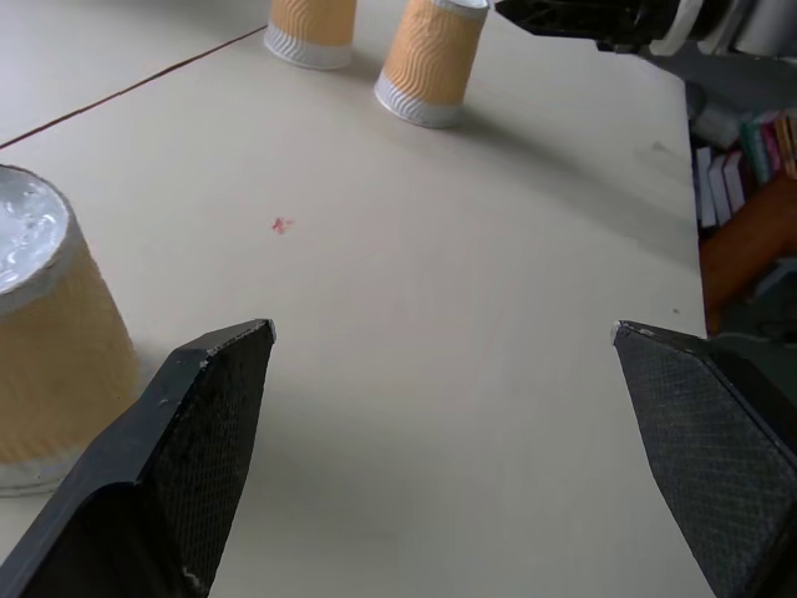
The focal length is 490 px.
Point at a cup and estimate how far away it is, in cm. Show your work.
Position in the image: (421, 84)
Edge pixels: (391, 47), (471, 67)
Span in the image = sqrt((471 - 391)^2 + (67 - 47)^2) = 82 px
Real span ≈ 6.0 cm
Distance = focal length * real span / span in the image = 490 * 6.0 / 82 = 35.9 cm
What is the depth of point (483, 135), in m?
0.39
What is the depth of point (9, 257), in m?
0.13
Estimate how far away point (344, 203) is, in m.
0.29
